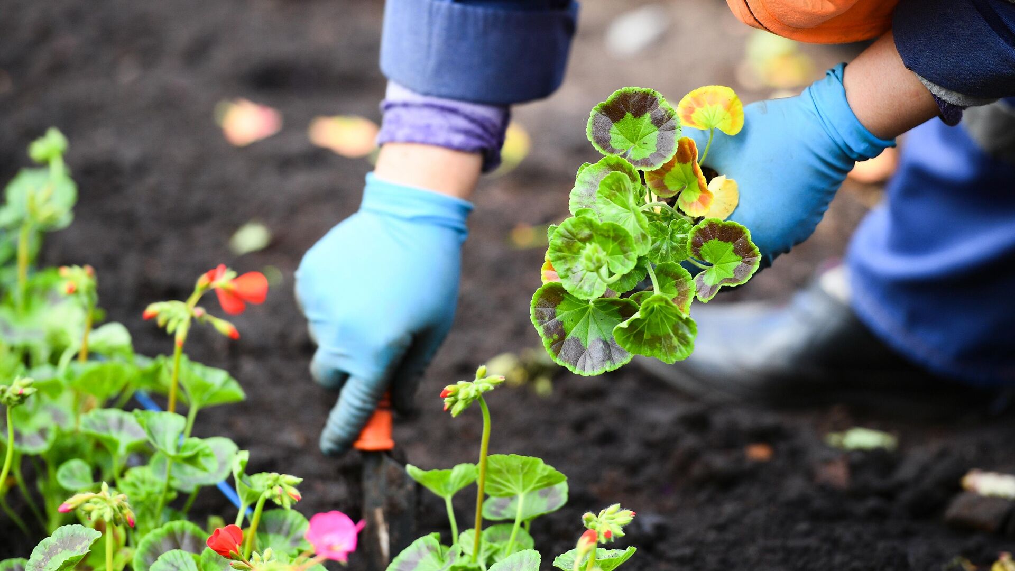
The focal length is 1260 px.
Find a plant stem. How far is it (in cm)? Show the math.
Location: (482, 480)
Endpoints: (474, 562), (482, 395)
Span in pixels = √((482 - 474)² + (562 - 395)²) = 167 px
Real span ≈ 8.7 cm
Depth = focal length × real span / span in pixels = 1260 × 8.7 / 167 = 65.6 cm
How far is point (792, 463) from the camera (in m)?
1.037
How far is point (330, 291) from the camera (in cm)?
83.0
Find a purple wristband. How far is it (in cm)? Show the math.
Location: (444, 123)
Endpoints: (380, 110), (504, 136)
Span in pixels = √((504 - 380)² + (136 - 110)²) = 127 px
Real span ≈ 8.4 cm
Depth = focal length × real span / span in pixels = 1260 × 8.4 / 127 = 83.3 cm
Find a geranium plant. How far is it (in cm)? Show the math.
Location: (643, 233)
Endpoints: (592, 374), (699, 88)
Span in pixels = √((699 - 592)² + (374 - 88)²) = 305 px
Real span ≈ 15.2 cm
Depth = focal length × real span / span in pixels = 1260 × 15.2 / 305 = 62.8 cm
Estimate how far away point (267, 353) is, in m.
1.124
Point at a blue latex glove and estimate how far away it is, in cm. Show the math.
Location: (380, 300)
Endpoints: (331, 454), (416, 188)
Span in pixels = √((416 - 331)² + (454 - 188)²) = 279 px
Real span ≈ 18.3 cm
Depth = focal length × real span / span in pixels = 1260 × 18.3 / 279 = 82.6 cm
